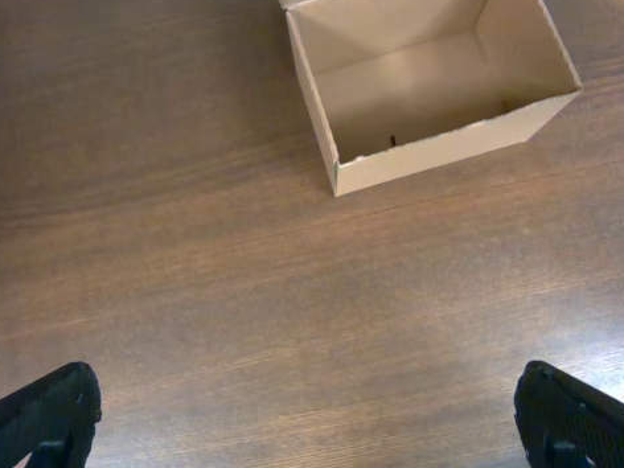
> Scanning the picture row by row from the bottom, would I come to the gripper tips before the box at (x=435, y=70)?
yes
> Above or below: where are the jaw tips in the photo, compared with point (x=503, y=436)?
above
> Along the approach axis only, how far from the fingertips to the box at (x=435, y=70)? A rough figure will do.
39cm
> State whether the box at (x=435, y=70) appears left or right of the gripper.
right
